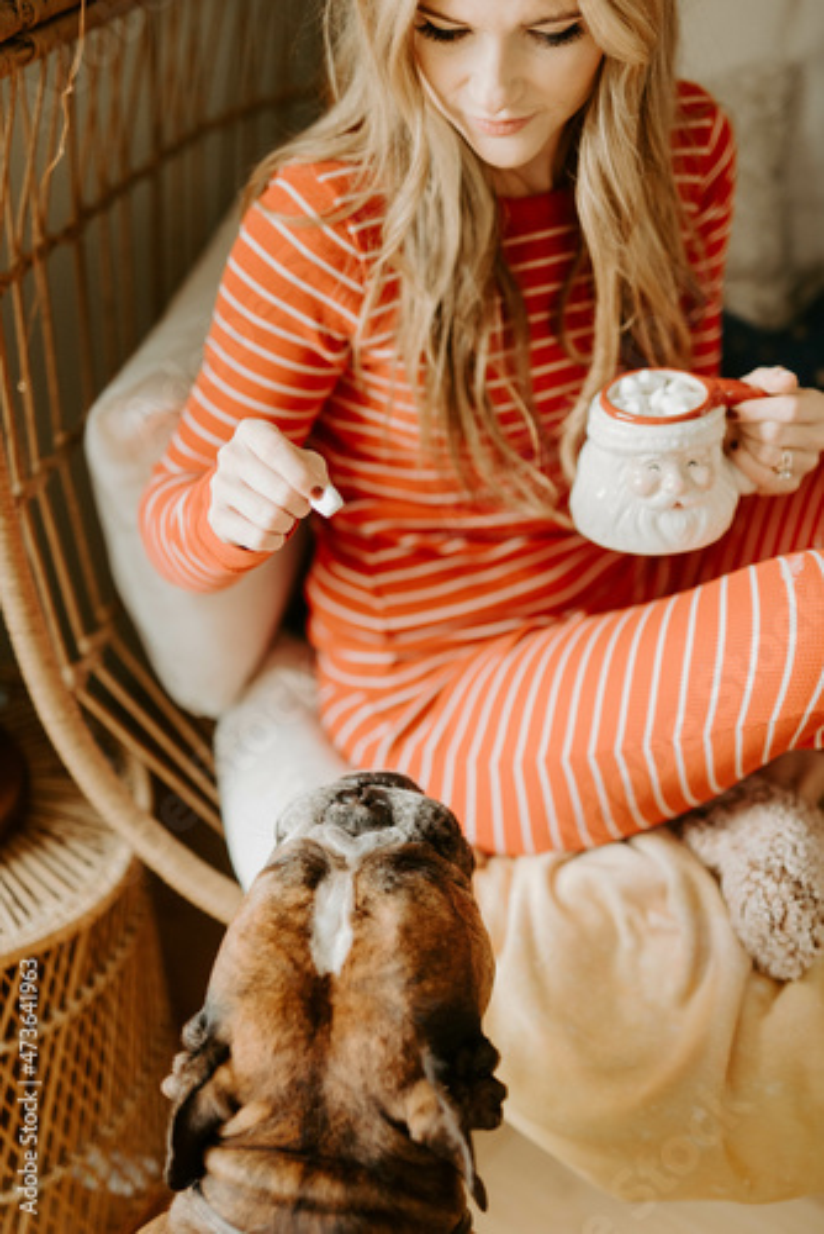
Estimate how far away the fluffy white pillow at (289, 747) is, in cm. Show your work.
Edges: (284, 637), (245, 888)
Real size ≈ 22.9 cm
Apparent size = sqrt((284 - 245)^2 + (888 - 637)^2) = 254 px
Focal length ≈ 1280 px
Depth = focal length * real size / apparent size = 1280 * 22.9 / 254 = 115.4 cm
